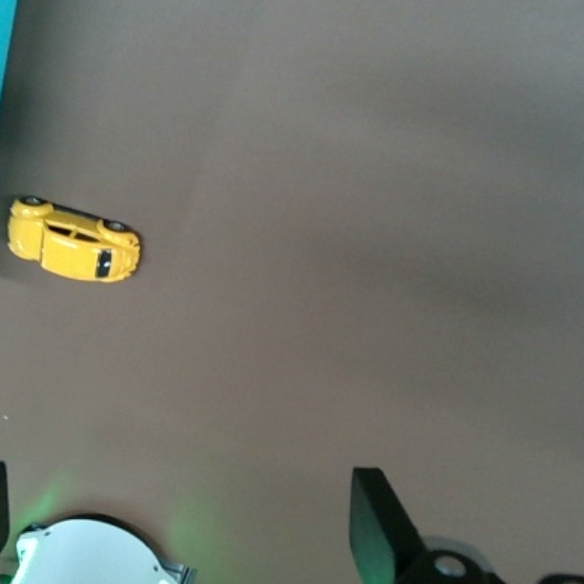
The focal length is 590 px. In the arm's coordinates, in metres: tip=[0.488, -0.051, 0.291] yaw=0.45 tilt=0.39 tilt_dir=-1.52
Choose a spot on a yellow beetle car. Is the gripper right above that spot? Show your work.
Yellow beetle car: pixel (73, 241)
Where the gripper would land: (263, 190)
Gap right in the picture ≈ -0.140 m
Gap up in the picture ≈ -0.034 m
Picture right, in the arm's axes = (cos(yaw), sin(yaw)) = (cos(0.45), sin(0.45)) = (0.900, 0.435)
Picture up, in the arm's axes = (-sin(yaw), cos(yaw)) = (-0.435, 0.900)
Move = gap right × picture right + gap up × picture up = -0.140 × (0.900, 0.435) + (-0.034) × (-0.435, 0.900) = (-0.111, -0.091) m
Target = tip + move = (0.488, -0.051) + (-0.111, -0.091) = (0.377, -0.142) m
Length of the move = √((-0.111)² + (-0.091)²) = 0.144 m
Lined up (within 0.02 m)? 0.144 ≥ 0.02, so no
